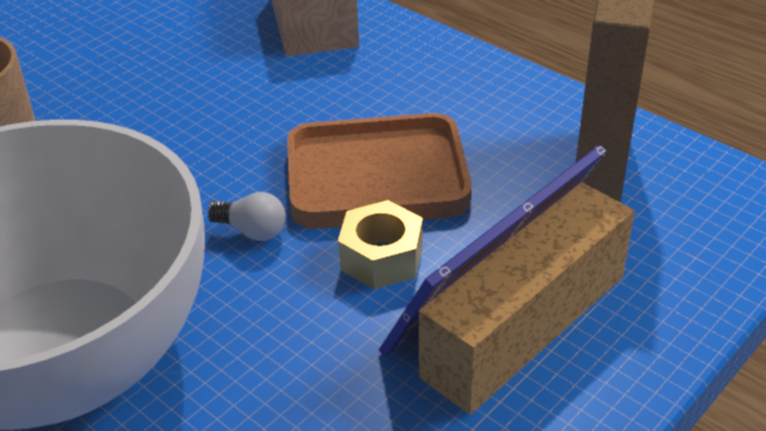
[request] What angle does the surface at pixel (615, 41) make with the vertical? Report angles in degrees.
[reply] 0 deg
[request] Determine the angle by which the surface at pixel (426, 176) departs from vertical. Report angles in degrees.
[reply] 90 deg
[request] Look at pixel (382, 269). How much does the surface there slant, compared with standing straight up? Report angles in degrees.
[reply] 0 deg
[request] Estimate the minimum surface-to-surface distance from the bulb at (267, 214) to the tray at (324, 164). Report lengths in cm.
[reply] 0.6cm
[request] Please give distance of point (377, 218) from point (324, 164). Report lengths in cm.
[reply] 6.9cm
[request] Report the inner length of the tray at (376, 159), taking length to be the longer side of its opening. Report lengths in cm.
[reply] 9.0cm
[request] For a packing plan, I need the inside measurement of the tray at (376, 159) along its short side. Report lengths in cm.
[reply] 7.1cm
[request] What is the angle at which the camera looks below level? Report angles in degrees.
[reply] 41 deg
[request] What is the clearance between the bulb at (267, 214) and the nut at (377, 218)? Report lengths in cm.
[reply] 3.3cm
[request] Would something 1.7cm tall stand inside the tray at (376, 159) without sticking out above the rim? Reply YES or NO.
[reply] NO
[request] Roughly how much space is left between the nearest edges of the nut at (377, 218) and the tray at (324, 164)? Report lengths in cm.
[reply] 0.6cm
